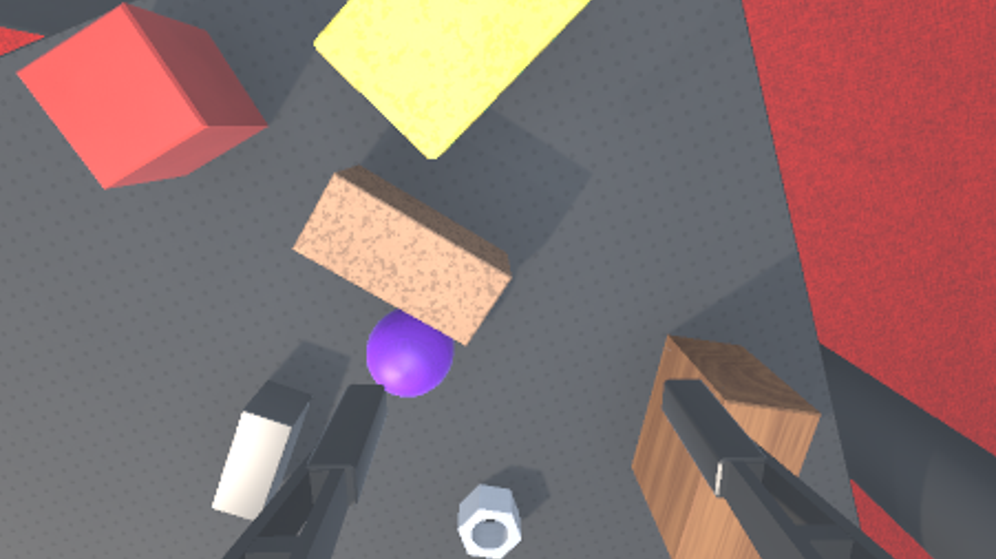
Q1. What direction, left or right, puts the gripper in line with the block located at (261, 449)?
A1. left

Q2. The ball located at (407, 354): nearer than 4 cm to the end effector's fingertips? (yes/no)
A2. No

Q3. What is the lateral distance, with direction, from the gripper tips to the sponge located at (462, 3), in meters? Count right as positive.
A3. -0.02

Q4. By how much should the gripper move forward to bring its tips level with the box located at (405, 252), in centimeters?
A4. 8

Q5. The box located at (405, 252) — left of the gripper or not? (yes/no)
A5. Yes

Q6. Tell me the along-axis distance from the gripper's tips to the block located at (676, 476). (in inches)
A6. 3

